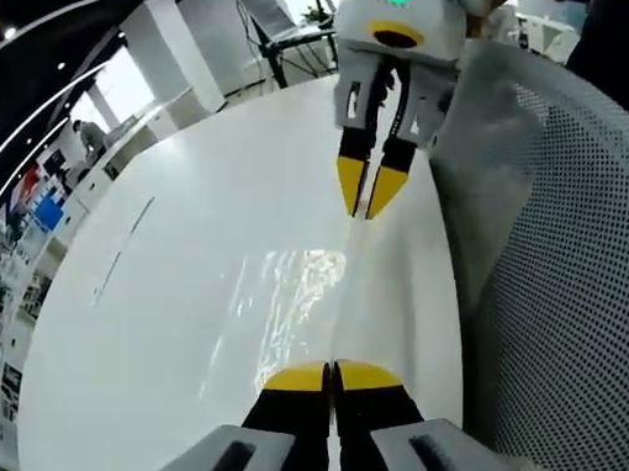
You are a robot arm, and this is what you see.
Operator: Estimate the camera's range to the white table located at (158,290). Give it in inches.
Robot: 12.5 in
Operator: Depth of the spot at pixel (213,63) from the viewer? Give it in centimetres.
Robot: 402.4 cm
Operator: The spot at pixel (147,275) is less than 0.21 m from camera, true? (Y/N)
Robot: N
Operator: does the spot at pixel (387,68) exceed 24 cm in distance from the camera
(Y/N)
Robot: N
